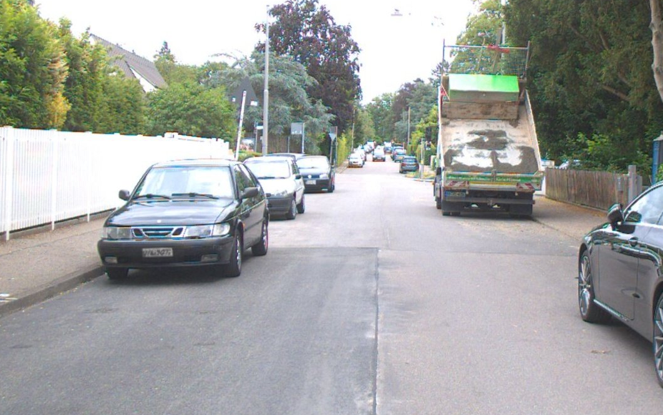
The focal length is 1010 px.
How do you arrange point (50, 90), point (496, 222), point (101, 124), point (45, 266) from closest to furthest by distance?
point (45, 266), point (50, 90), point (101, 124), point (496, 222)

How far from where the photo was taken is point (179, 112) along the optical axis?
123 ft

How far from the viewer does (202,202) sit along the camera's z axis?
13190 mm

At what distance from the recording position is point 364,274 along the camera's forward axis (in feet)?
42.8

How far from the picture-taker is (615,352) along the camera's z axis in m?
8.10

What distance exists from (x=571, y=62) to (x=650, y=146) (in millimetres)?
3354

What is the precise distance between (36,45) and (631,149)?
17.3 m

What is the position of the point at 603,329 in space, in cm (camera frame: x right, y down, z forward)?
(251, 107, 922)

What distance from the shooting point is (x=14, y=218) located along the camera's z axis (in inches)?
626

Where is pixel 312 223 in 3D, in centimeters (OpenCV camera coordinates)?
(-42, 34, 2241)

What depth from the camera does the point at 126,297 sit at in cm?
1148

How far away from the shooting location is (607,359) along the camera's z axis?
25.6 feet

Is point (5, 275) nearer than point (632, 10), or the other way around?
point (5, 275)

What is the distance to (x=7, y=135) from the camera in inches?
611

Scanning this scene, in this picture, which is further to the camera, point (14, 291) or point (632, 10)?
point (632, 10)

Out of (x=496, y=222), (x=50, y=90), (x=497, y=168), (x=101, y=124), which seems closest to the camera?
(x=50, y=90)

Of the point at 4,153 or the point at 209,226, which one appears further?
the point at 4,153

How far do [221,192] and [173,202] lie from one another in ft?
5.46

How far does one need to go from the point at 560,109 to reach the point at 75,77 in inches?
706

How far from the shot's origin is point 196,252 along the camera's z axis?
12229mm

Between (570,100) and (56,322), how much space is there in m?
20.6

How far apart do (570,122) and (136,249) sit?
2251cm

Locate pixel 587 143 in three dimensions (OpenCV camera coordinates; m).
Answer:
(8.35, -1.99, 32.40)
